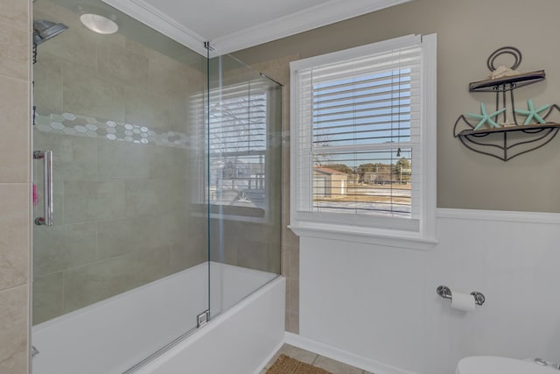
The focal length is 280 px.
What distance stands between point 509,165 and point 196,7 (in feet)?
7.11

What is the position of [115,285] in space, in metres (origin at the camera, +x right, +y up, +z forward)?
(-1.10, -0.65, 1.86)

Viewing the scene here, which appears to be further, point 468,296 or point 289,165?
point 289,165

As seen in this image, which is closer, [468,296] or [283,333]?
[468,296]

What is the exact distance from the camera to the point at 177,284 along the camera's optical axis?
7.16 feet

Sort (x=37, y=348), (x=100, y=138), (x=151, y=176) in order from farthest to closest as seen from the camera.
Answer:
(x=151, y=176)
(x=100, y=138)
(x=37, y=348)

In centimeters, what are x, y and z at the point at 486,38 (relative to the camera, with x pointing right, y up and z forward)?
(112, 80, 151)

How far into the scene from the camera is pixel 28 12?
77 centimetres

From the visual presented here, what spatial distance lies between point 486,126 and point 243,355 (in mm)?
1910

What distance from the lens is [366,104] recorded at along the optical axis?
5.98ft

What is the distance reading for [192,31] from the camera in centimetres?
227

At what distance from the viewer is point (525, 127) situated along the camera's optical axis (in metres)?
1.36

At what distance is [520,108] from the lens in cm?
144

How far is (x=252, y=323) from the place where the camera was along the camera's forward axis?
181 centimetres

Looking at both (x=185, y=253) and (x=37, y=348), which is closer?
(x=37, y=348)

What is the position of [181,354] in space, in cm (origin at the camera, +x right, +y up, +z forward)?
(-46, -78, 131)

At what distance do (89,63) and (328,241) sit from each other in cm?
188

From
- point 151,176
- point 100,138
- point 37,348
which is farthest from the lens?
point 151,176

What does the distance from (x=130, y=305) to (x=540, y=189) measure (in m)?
2.50

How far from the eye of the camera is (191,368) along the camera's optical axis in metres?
1.36

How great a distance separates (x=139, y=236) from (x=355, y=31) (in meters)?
2.08

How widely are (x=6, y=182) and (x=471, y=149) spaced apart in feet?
6.43

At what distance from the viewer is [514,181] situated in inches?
57.4
